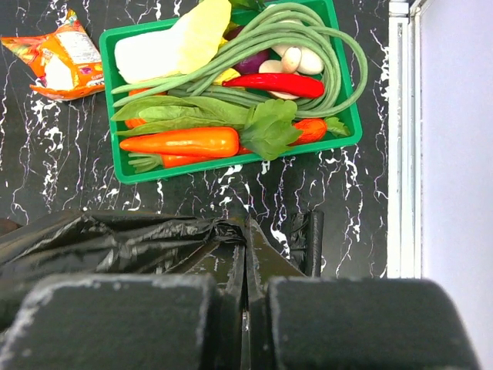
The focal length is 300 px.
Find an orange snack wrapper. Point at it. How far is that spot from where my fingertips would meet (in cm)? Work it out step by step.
Where the fingertips would meet: pixel (245, 227), depth ≈ 14.9 cm
Orange snack wrapper: pixel (64, 58), depth ≈ 47.7 cm
Forward = object depth − fingertip depth = 47.7 − 14.9 = 32.8 cm
Right of the fingertips ≈ -29.5 cm
Down from the fingertips ≈ -22.7 cm
Straight-line distance = √(forward² + right² + down²) = √(32.8² + (-29.5)² + (-22.7)²) = 49.6 cm
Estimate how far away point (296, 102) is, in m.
0.484
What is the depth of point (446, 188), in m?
0.458
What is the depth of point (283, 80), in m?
0.452
